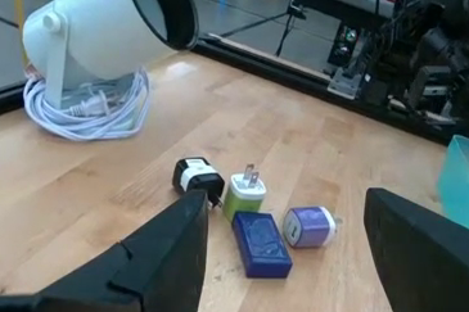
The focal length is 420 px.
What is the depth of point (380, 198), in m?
0.098
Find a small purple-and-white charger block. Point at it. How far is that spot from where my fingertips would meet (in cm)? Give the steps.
Where the fingertips would meet: pixel (284, 203), depth ~ 11.0 cm
Small purple-and-white charger block: pixel (310, 226), depth ~ 35.3 cm
Forward = object depth - fingertip depth = 35.3 - 11.0 = 24.3 cm
Right of the fingertips ~ 4.4 cm
Down from the fingertips ~ 6.3 cm
Straight-line distance = sqrt(forward**2 + right**2 + down**2) = sqrt(24.3**2 + 4.4**2 + 6.3**2) = 25.5 cm
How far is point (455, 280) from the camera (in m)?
0.068
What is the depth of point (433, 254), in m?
0.074
